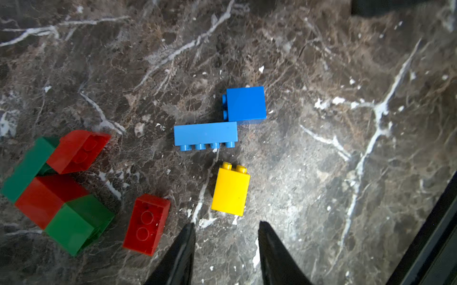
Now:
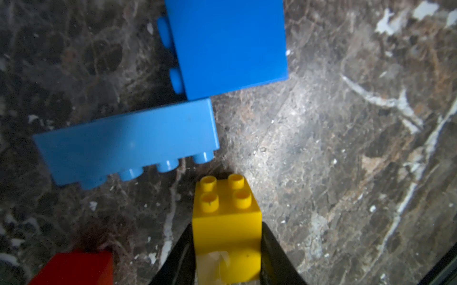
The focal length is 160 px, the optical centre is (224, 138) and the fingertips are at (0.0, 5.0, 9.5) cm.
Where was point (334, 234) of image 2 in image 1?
[304, 223]
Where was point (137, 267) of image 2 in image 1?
[179, 217]
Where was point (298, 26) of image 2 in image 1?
[276, 101]
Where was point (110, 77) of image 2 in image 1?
[194, 112]
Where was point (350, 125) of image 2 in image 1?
[306, 150]
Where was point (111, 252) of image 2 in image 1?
[169, 201]
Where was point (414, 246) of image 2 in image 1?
[368, 249]
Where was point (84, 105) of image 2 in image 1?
[180, 122]
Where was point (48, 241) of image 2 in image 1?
[140, 188]
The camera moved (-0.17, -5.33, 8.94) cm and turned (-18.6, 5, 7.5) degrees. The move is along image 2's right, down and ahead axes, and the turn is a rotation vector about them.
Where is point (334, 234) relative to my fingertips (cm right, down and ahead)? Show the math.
In image 1: (304, 223)
Lens distortion: small
Corrected for the turn = (304, 223) rotated by (18.6, -5, -7.5) degrees = (286, 154)
Shift in y = 154 - 234 = -80 px
Pixels from centre = 154 - 138 = 16 px
Depth = (focal length * move down - pixels from centre * move ahead) / shift = (160 * (-5.33) - 16 * 8.94) / (-80) = (-852.8 - 143.04) / (-80) = -995.84 / (-80) = 12.4 cm
Right of the camera: about 8.5 cm
Down from the camera: about 7.0 cm
From the fingertips = (right, down, depth) - fingertips = (8.5, 7.0, 12.4) - (0.0, 5.0, 9.5) = (8.5, 2.0, 2.9) cm
Between the fingers? no
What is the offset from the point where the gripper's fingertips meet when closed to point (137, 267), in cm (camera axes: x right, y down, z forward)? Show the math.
In image 1: (179, 217)
Lens distortion: small
Corrected for the turn = (179, 217) rotated by (18.6, -5, -7.5) degrees = (176, 166)
Shift in y = 166 - 267 = -101 px
Pixels from centre = 166 - 138 = 28 px
Depth = (focal length * move down - pixels from centre * move ahead) / shift = (160 * (-5.33) - 28 * 8.94) / (-101) = (-852.8 - 250.32) / (-101) = -1103.12 / (-101) = 10.9 cm
Right of the camera: about -5.9 cm
Down from the camera: about 8.3 cm
From the fingertips = (right, down, depth) - fingertips = (-5.9, 8.3, 10.9) - (0.0, 5.0, 9.5) = (-5.9, 3.3, 1.4) cm
Between the fingers? no
